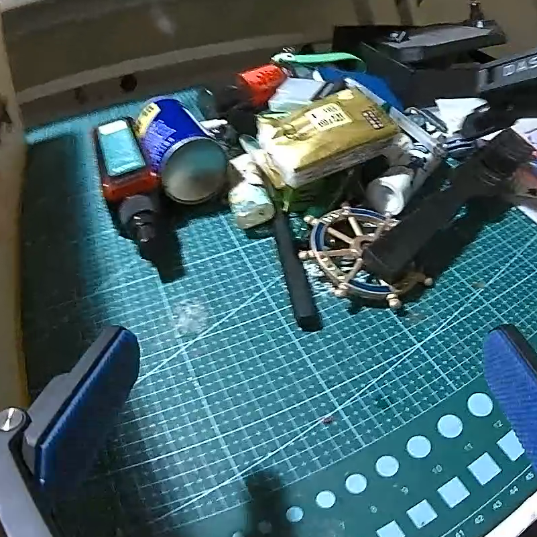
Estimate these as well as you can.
The photo places the blue can at a depth of twenty-three centimetres.
For the blue can, the width is four centimetres.
